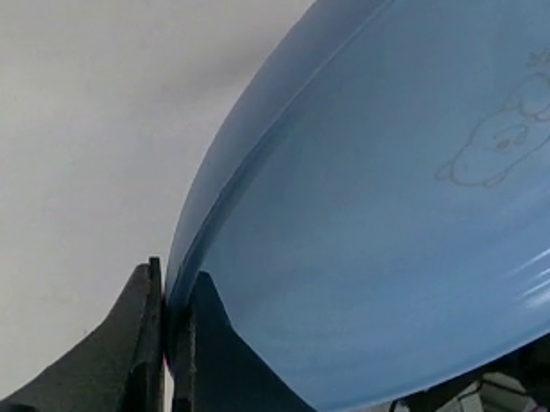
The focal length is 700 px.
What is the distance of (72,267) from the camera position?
0.434 meters

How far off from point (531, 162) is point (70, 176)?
0.301 metres

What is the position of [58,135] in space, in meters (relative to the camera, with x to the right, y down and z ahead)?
(-0.134, -0.044, 0.421)

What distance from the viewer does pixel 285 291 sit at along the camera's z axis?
185 mm

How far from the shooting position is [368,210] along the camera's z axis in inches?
7.11

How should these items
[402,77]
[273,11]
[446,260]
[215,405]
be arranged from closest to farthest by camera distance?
[215,405], [402,77], [446,260], [273,11]

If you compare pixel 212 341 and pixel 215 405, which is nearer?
pixel 215 405

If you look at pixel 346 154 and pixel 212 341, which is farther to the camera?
pixel 346 154

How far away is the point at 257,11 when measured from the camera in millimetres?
485

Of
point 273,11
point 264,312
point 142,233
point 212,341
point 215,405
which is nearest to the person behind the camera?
point 215,405

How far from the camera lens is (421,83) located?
0.496ft

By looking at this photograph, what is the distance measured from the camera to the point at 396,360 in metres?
0.227

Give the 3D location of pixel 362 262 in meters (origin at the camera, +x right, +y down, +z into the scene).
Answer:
(0.024, 0.015, 0.197)

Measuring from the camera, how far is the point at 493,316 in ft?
0.763

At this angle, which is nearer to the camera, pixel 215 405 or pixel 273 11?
pixel 215 405

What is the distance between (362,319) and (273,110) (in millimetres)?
123

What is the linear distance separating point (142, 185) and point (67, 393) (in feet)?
1.245

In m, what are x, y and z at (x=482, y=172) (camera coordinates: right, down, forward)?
(0.055, -0.009, 0.194)

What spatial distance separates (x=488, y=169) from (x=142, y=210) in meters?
0.299

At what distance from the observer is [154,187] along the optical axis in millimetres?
458

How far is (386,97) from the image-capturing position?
149 mm

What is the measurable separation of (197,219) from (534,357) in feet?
1.499

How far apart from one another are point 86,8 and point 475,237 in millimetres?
303
